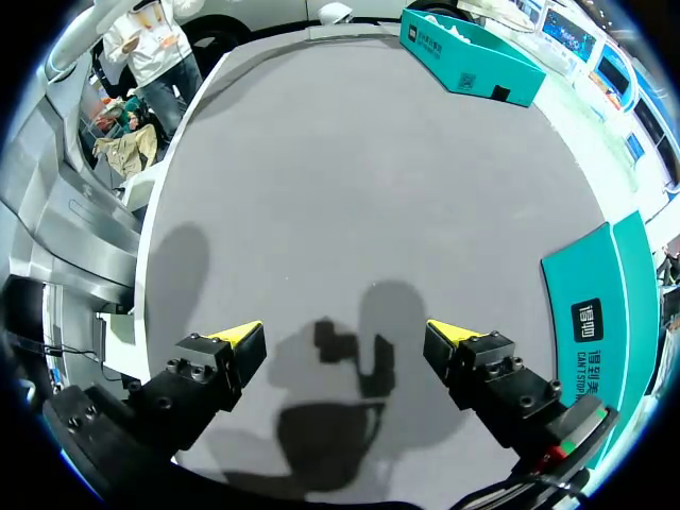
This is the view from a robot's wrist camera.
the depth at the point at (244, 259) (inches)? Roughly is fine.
10in

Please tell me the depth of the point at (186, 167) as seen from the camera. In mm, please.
332mm

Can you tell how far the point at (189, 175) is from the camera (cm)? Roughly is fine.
32cm

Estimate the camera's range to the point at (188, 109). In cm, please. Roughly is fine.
42cm

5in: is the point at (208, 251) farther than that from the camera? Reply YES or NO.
YES

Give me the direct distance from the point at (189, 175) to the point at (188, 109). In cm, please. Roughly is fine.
30cm

